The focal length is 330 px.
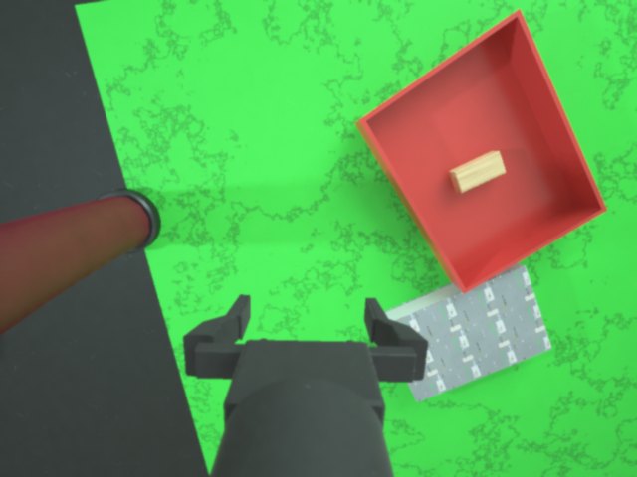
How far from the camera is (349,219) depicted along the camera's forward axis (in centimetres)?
47.0

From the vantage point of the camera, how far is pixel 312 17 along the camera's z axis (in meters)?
0.402

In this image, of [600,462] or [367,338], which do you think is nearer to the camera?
[367,338]

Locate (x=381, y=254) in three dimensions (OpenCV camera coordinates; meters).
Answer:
(0.094, 0.024, 0.485)

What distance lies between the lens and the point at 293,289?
0.497 meters

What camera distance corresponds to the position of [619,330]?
52.7 centimetres

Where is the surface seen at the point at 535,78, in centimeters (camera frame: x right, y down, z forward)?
(26.3, -19.5, 39.4)

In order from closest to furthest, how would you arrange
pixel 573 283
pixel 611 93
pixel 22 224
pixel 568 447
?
pixel 22 224 < pixel 611 93 < pixel 573 283 < pixel 568 447

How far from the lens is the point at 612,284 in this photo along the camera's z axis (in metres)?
0.506

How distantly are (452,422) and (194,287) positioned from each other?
495mm

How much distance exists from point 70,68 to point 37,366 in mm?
1311

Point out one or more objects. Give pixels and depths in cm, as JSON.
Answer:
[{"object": "block", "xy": [477, 171], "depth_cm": 43.3}, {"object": "tray", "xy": [475, 124], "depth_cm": 43.7}, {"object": "book", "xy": [474, 330], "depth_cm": 48.2}]

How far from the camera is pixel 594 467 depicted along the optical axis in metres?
0.602

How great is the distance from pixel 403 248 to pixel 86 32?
19.71 inches

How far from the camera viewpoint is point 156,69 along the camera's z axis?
414mm

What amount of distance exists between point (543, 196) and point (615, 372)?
1.140 ft

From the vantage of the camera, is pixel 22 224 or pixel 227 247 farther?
pixel 227 247

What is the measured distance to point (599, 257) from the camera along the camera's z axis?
0.494m
